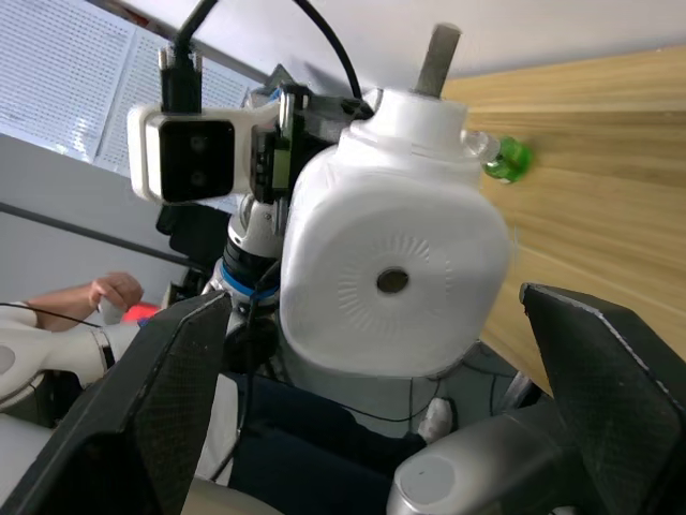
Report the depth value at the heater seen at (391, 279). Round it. about 0.10 m
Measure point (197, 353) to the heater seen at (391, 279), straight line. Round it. about 0.05 m
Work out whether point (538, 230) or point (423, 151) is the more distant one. point (538, 230)
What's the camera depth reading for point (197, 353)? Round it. about 0.08 m
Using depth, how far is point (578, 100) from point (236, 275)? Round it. about 0.37 m
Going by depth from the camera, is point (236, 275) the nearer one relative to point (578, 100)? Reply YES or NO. YES
